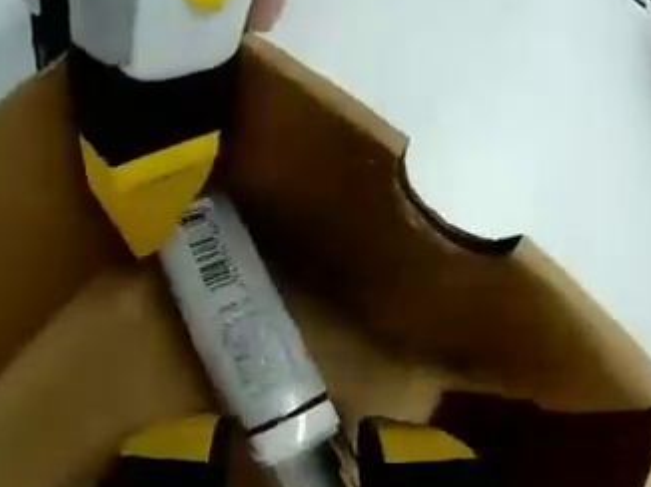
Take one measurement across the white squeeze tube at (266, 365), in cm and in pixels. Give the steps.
True size ≈ 2.8 cm
Endpoints: (219, 390), (304, 347)
Apparent size = sqrt((304 - 219)^2 + (390 - 347)^2) = 95 px
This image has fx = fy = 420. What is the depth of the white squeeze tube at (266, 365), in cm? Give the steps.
Distance = focal length * true size / apparent size = 420 * 2.8 / 95 = 12.4 cm
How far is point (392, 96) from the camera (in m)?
0.204
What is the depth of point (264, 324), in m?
0.119
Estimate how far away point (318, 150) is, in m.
0.092
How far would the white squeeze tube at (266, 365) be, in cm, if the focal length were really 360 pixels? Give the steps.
Distance = focal length * true size / apparent size = 360 * 2.8 / 95 = 10.6 cm
